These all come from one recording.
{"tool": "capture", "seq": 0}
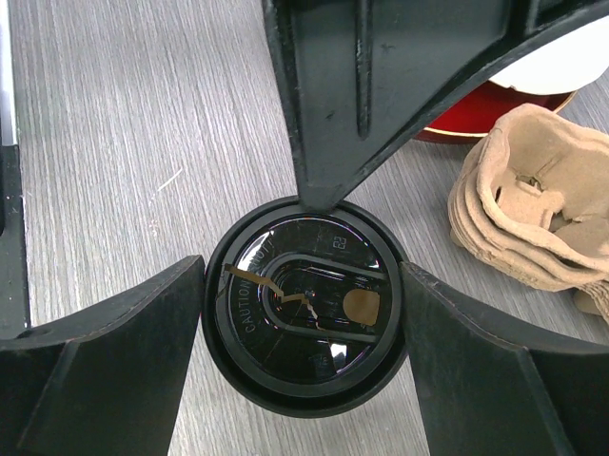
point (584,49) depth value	12.9 inches
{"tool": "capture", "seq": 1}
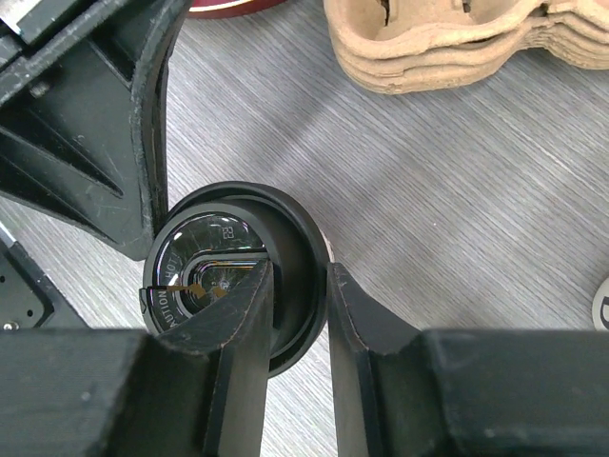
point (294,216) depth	6.1 inches
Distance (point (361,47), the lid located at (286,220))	3.9 inches
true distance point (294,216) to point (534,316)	7.3 inches
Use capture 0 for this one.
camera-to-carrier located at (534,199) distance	10.7 inches
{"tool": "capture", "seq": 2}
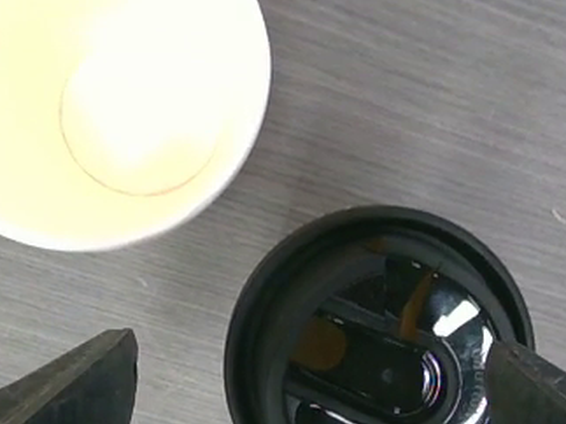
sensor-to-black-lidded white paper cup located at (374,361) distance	7.0 inches
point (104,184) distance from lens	10.9 inches
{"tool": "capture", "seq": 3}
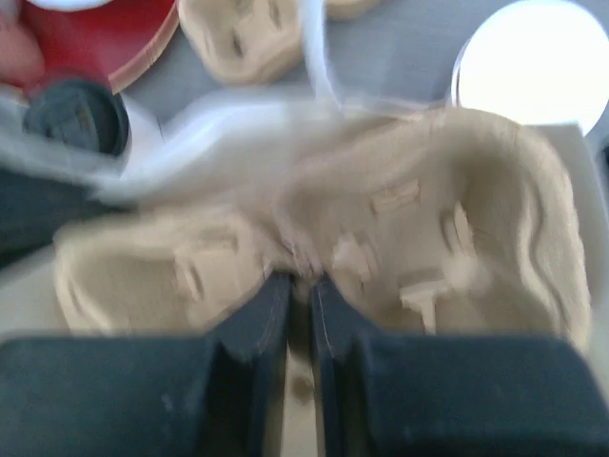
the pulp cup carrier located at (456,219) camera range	6.0 inches
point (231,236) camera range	5.9 inches
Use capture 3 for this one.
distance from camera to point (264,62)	12.4 inches
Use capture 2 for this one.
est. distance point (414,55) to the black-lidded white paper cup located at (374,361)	6.5 inches
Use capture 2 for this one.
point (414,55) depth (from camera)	11.8 inches
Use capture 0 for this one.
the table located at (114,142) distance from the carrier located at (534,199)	12.5 inches
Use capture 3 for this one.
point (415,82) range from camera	14.1 inches
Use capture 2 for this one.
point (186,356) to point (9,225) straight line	5.7 inches
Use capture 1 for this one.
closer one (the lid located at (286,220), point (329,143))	the lid located at (286,220)
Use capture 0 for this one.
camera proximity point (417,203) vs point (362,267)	point (362,267)
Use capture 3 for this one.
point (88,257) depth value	5.4 inches
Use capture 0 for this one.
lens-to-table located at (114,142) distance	11.1 inches
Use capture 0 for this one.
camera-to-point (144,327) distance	3.8 inches
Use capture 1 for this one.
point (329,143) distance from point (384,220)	2.7 inches
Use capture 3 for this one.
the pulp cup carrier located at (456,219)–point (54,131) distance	11.3 inches
